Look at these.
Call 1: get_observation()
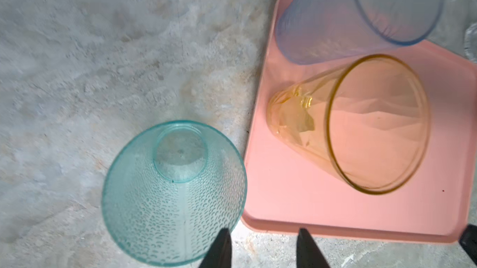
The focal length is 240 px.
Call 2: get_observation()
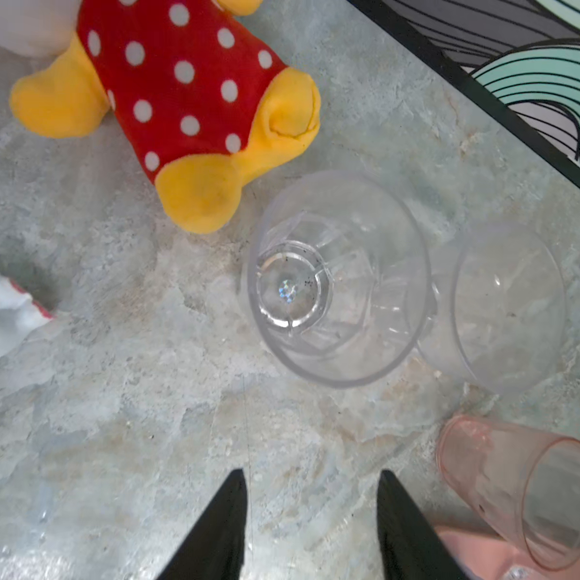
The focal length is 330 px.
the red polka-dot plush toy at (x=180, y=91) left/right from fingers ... Left 5.5 cm
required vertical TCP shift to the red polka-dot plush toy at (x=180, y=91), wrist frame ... Up 9.9 cm
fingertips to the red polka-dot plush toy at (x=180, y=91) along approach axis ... 10.4 cm
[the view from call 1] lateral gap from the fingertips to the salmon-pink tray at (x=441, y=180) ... Right 28.0 cm
